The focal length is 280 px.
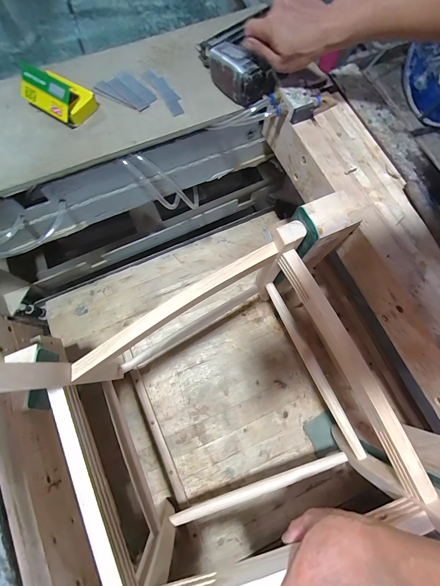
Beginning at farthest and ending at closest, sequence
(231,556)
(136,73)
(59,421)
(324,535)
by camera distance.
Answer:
(231,556)
(136,73)
(59,421)
(324,535)

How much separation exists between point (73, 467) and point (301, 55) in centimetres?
68.8

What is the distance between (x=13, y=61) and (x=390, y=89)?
6.100 ft

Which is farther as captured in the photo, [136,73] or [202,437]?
[202,437]

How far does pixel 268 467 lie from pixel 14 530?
587 mm

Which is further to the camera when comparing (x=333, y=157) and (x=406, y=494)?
(x=333, y=157)

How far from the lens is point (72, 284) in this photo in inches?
33.89

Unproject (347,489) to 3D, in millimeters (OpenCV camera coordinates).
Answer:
(340, 527, 737)

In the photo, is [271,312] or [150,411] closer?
[150,411]

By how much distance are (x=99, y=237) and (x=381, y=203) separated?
3.402 ft

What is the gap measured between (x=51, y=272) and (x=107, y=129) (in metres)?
0.558

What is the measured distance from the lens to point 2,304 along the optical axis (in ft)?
2.391

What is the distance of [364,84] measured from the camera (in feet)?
1.731

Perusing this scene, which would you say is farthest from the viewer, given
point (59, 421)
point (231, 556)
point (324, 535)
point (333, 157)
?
point (231, 556)

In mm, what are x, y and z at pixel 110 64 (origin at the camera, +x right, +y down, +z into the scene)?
(-232, -486, 585)

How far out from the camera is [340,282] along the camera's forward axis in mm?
807

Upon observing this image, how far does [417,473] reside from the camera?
0.375 m

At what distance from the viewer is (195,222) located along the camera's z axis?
0.866 meters

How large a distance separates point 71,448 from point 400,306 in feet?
1.740

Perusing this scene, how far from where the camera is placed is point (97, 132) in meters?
0.507

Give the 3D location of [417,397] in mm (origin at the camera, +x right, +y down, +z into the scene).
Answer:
(502, 265, 702)

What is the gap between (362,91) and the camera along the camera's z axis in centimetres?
52.6

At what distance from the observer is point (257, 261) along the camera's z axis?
45.4cm
